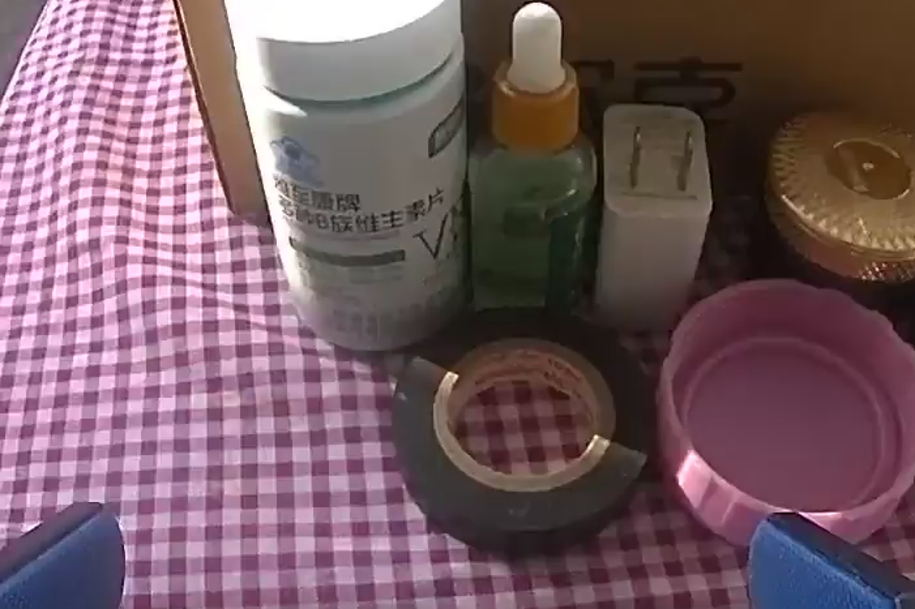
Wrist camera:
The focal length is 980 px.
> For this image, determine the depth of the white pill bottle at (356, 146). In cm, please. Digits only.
20.0
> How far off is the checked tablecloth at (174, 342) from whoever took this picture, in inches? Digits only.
10.1
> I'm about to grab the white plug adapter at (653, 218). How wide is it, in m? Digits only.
0.026
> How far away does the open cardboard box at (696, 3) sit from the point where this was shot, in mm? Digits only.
230
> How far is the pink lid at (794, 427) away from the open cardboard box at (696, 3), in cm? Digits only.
10.8
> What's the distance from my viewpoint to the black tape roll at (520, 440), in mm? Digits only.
232
